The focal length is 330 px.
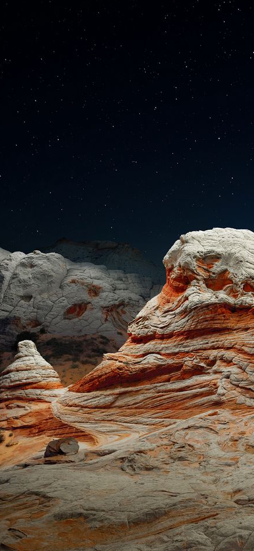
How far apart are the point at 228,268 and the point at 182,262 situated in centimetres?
164

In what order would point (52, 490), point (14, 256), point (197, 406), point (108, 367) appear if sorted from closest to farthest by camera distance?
point (52, 490) → point (197, 406) → point (108, 367) → point (14, 256)

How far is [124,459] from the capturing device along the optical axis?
719 centimetres

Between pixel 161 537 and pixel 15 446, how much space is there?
8.48 m

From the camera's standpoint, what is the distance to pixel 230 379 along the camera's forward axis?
380 inches

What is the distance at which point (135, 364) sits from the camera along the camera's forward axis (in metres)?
11.1

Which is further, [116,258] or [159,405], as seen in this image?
[116,258]

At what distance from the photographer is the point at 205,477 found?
18.7ft

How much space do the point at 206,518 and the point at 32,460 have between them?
5.61 meters

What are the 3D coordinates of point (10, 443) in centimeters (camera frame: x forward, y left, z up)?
(1087, 380, -550)

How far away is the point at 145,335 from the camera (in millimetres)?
11808

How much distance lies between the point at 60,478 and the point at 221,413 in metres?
4.74

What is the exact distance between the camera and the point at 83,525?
4185 mm

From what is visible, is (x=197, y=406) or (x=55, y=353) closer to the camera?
(x=197, y=406)

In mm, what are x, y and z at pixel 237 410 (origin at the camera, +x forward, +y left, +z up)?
(9095, -2999, -3667)

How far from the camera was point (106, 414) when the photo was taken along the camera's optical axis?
34.5 feet

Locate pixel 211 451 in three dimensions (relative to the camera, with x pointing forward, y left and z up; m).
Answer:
(7.24, -1.82, -3.80)

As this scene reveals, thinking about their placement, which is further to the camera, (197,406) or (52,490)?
(197,406)

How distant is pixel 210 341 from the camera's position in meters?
10.6

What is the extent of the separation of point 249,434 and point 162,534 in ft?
16.2

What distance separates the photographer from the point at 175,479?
5.69m

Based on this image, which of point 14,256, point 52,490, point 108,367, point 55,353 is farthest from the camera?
point 14,256

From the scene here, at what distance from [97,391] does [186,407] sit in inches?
127
